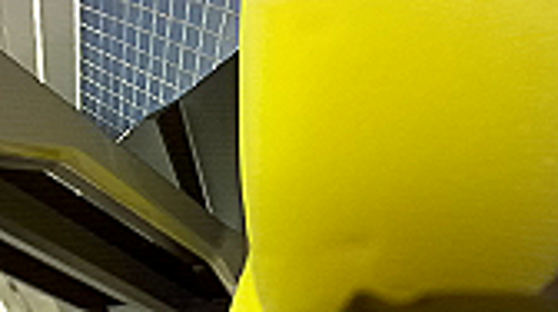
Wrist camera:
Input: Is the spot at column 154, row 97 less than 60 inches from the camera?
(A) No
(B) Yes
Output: B
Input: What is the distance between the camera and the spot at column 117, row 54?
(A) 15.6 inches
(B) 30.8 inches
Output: B
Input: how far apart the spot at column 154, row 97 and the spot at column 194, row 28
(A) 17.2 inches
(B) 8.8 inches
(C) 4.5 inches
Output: B
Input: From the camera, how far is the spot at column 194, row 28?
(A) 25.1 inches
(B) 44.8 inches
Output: A
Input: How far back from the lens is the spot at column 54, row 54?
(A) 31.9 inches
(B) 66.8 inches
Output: A
